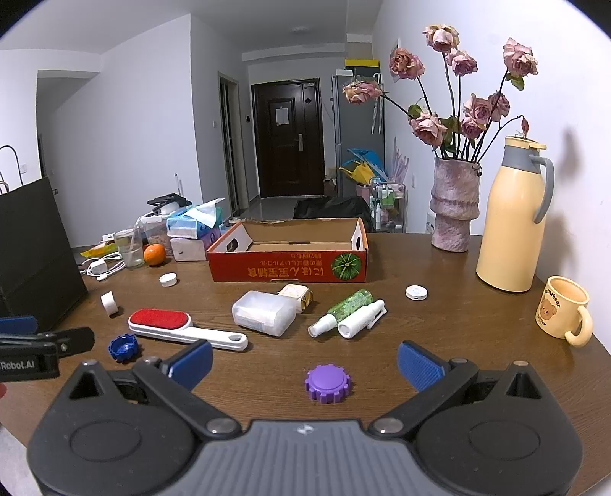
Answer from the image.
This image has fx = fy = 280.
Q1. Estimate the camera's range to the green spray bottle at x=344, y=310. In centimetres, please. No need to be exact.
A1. 43

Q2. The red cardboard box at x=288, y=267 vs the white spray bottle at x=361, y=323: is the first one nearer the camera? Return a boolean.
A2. False

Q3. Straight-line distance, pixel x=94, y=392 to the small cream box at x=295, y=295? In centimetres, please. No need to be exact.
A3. 40

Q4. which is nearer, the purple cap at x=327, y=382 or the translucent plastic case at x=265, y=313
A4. purple cap

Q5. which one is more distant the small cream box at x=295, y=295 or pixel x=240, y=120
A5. pixel x=240, y=120

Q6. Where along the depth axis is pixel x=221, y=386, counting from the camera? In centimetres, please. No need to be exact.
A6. 33

